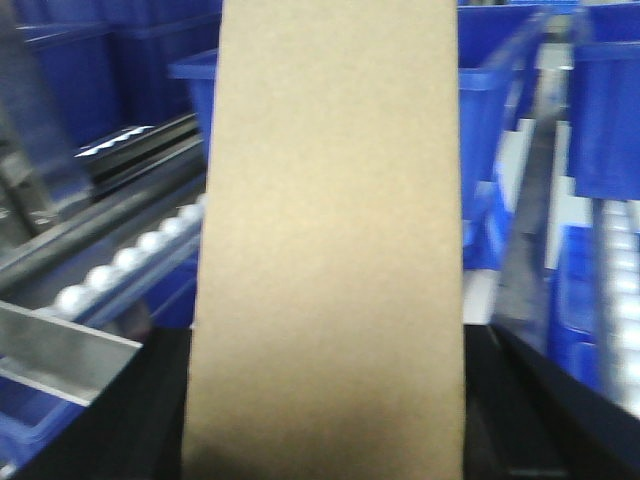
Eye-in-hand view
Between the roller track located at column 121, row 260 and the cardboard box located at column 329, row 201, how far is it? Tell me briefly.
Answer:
19.2 inches
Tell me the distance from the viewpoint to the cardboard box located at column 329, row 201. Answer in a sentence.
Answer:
It's 3.5 inches away.
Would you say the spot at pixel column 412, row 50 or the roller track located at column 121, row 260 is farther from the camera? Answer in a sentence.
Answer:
It would be the roller track located at column 121, row 260.
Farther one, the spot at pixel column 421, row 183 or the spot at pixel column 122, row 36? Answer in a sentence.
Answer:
The spot at pixel column 122, row 36 sits farther back.
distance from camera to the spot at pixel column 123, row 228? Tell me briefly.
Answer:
Maybe 22.8 inches.
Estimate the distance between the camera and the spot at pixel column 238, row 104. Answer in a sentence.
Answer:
I'd say 3.6 inches.
